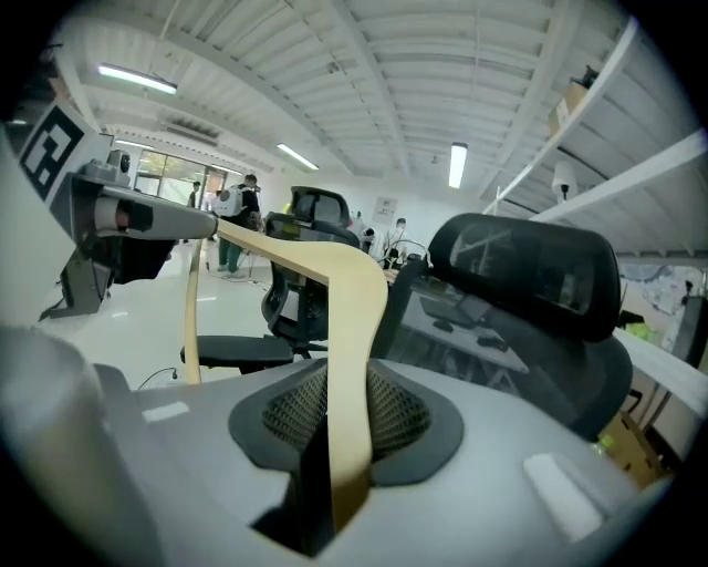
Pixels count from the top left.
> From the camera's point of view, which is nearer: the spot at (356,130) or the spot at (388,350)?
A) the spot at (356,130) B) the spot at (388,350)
B) the spot at (388,350)
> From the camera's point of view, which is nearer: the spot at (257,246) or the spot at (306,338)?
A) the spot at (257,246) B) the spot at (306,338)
A) the spot at (257,246)
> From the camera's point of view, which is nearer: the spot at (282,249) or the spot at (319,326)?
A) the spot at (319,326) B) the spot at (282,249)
B) the spot at (282,249)
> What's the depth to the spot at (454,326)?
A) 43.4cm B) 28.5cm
B) 28.5cm
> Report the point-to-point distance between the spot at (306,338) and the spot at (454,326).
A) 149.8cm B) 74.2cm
B) 74.2cm
